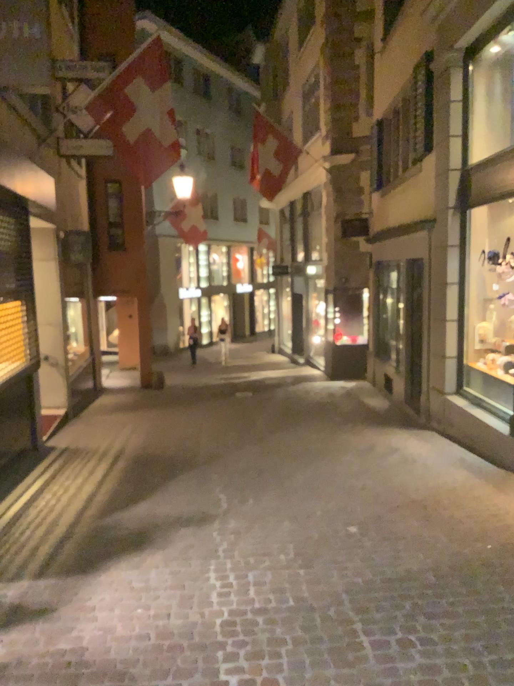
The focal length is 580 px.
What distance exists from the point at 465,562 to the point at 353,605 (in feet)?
3.01

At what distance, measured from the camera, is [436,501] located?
4715 millimetres

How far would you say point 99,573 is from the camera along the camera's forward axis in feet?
11.7

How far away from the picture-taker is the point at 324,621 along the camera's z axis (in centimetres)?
300

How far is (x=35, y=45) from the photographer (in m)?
4.08

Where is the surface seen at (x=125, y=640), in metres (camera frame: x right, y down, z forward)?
(-0.64, 1.50, 2.84)

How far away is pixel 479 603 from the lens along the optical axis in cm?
313

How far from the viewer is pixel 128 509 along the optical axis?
4711 millimetres

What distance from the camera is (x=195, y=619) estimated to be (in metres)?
3.04

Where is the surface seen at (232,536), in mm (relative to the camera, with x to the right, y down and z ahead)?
(-165, 1443, 4148)

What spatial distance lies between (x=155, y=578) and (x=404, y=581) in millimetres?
1488

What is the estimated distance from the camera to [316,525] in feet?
14.1

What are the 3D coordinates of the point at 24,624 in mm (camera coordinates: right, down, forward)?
(-1210, 1507, 3006)

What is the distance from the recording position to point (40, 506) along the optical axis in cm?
479
